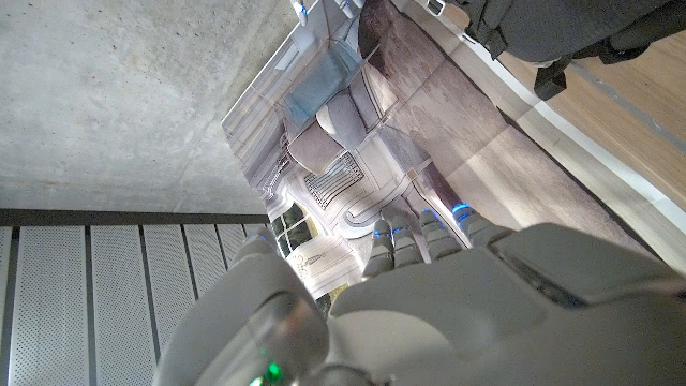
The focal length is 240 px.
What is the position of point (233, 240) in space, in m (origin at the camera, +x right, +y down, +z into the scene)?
(-0.776, 0.231, 1.664)

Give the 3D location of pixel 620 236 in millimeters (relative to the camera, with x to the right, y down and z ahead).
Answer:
(449, 47, 387)

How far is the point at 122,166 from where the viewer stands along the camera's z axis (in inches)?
43.29

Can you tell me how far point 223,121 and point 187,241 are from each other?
2.511 feet

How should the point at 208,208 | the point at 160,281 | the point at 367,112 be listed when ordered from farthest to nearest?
the point at 208,208 → the point at 160,281 → the point at 367,112

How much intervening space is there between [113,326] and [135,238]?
422mm

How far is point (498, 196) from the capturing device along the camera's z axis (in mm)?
499

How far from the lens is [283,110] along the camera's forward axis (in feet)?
3.305

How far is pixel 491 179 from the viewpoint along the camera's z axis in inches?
20.10

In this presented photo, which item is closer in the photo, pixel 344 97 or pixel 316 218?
pixel 344 97

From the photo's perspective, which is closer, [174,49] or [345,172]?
[345,172]

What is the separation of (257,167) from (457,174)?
0.842m

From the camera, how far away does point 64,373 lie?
859 mm

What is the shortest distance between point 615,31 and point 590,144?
1.012 feet

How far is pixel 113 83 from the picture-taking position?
844 millimetres

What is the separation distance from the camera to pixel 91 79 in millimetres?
811

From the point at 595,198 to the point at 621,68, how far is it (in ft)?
0.754

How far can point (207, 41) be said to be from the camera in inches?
34.54

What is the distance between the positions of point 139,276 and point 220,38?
43.10 inches

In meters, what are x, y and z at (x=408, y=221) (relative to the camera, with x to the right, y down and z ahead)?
(0.176, 0.041, 0.645)

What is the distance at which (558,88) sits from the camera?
11.39 inches

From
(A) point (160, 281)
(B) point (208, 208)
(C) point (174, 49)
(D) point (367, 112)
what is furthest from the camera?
(B) point (208, 208)

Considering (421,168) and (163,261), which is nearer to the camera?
(421,168)
